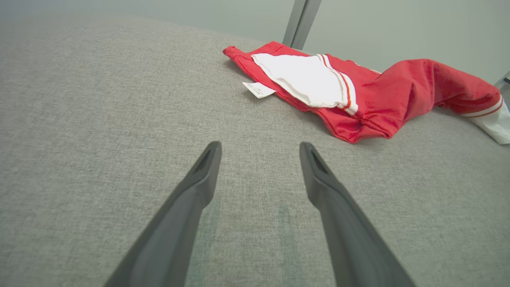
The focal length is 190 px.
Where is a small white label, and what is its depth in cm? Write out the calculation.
Position in the image: (259, 90)
Endpoints: (242, 82), (268, 95)
Span in the image = sqrt((268 - 242)^2 + (95 - 82)^2) = 29 px
Physical span ≈ 3.1 cm
Depth = focal length * physical span / span in the image = 190 * 3.1 / 29 = 20.3 cm
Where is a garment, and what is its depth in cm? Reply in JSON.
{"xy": [365, 101], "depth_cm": 21.2}
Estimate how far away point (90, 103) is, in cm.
15.8
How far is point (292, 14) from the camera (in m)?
0.582
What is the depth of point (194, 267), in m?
0.105
